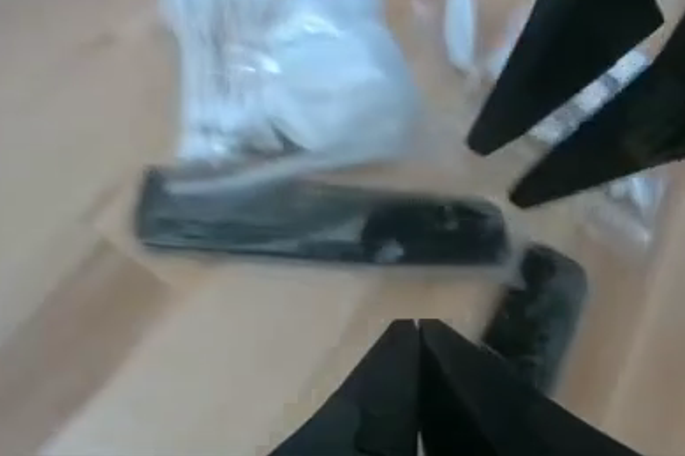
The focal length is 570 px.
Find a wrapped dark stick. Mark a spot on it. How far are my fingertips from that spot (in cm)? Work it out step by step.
Where the fingertips would meet: pixel (424, 346), depth: about 11.0 cm
Wrapped dark stick: pixel (316, 226), depth: about 18.9 cm
Ahead = object depth - fingertip depth = 18.9 - 11.0 = 7.9 cm
Right of the fingertips: about -2.9 cm
Down from the fingertips: about -2.6 cm
Straight-line distance = sqrt(ahead^2 + right^2 + down^2) = sqrt(7.9^2 + (-2.9)^2 + (-2.6)^2) = 8.8 cm
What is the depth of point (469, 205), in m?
0.21
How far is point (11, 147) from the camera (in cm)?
17.4
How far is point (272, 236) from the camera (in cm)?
18.3
